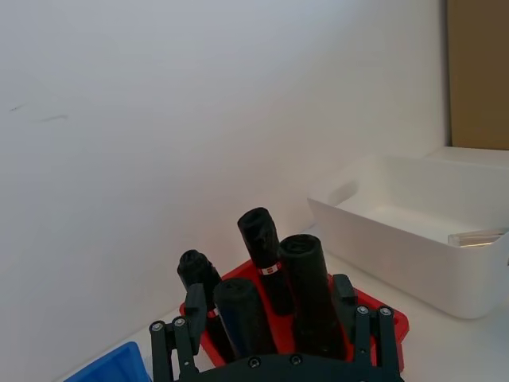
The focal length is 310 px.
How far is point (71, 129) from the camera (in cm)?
41.5
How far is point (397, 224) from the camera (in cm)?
57.4
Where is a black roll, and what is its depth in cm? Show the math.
Location: (237, 298)
Endpoints: (223, 325), (265, 311)
Size in the image = √((265 − 223)² + (325 − 311)²) = 44 px
True size ≈ 3.9 cm
Distance from the camera = focal length × true size / size in the image = 310 × 3.9 / 44 = 27.5 cm
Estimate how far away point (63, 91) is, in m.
0.403
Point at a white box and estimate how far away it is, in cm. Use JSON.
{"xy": [387, 212], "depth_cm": 61.2}
